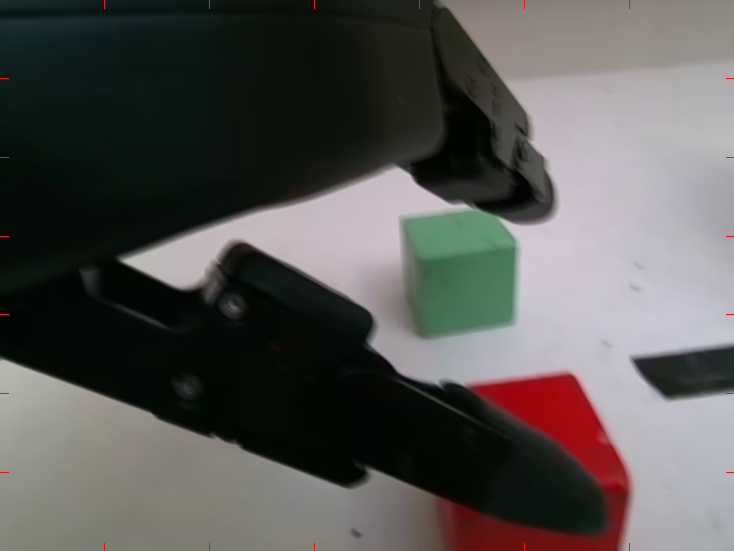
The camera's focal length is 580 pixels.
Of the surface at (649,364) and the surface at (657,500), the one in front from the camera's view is the surface at (657,500).
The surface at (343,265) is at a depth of 351 millimeters.
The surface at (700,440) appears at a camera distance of 214 millimeters.
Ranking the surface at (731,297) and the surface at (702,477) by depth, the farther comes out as the surface at (731,297).
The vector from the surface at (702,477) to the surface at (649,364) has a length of 60 millimeters.
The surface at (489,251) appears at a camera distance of 261 millimeters.
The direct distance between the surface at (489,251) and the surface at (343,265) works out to 114 millimeters.
